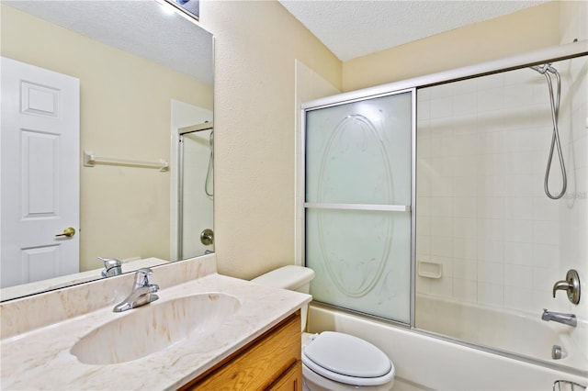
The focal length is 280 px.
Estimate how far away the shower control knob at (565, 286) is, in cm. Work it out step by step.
Endpoints: (573, 269), (573, 304)
Actual size ≈ 18.0 cm
Apparent size = 304 - 269 = 35 px
Distance from the camera = focal length * actual size / apparent size = 280 * 18.0 / 35 = 144.0 cm
